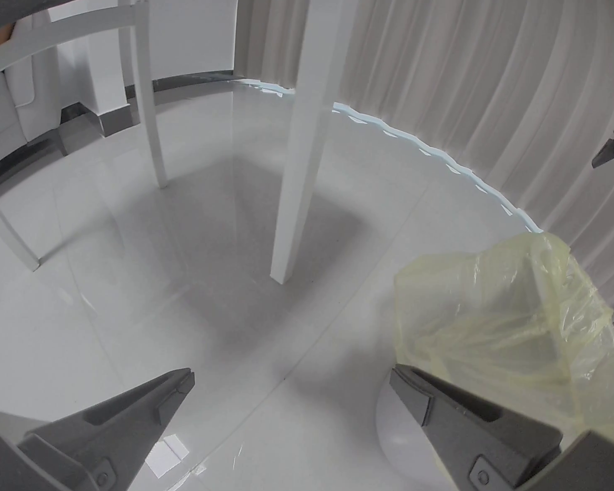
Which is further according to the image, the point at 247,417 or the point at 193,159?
the point at 193,159

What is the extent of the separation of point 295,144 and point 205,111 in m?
1.01

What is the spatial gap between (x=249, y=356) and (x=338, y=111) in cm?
147.5

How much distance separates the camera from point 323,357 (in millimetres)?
270

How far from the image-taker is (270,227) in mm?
417

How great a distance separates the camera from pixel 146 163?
1.643 feet

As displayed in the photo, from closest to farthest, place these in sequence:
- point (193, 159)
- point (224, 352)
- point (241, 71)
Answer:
point (224, 352) < point (193, 159) < point (241, 71)

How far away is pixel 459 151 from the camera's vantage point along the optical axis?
3.297ft

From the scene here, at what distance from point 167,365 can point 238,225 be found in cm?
27.1

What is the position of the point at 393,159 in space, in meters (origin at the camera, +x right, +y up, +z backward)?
(0.362, 0.359, -0.847)

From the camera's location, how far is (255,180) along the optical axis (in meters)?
0.52

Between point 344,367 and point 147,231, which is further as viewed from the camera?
point 147,231

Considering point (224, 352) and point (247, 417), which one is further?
point (224, 352)

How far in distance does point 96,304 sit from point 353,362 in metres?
0.40

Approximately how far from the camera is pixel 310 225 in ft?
1.46

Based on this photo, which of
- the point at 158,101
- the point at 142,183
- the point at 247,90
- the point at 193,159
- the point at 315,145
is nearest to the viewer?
the point at 315,145

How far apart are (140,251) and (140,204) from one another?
0.474 feet

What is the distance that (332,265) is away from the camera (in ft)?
1.26

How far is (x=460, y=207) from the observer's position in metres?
0.71

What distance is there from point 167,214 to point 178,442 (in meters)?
0.39

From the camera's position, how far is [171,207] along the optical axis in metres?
0.40

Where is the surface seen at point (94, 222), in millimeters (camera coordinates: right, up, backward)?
(-445, 60, -330)

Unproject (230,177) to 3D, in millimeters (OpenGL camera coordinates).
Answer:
(-187, 173, -511)
